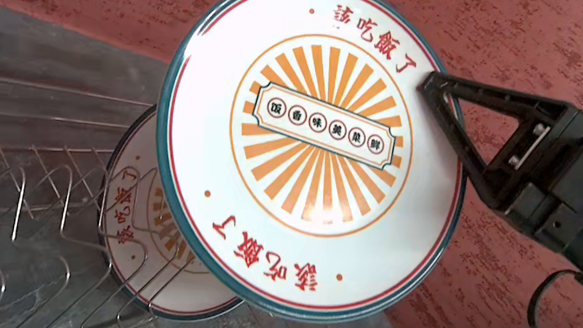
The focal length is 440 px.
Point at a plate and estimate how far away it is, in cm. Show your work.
Position in the image: (309, 164)
Edge pixels: (162, 178), (434, 125)
Span in the image = √((434 − 162)² + (178 − 125)²) = 277 px
True span ≈ 16.0 cm
Distance = focal length × true span ÷ span in the image = 440 × 16.0 ÷ 277 = 25.4 cm
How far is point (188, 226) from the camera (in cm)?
20.6
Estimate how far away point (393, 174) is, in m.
0.256
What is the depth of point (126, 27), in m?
0.692
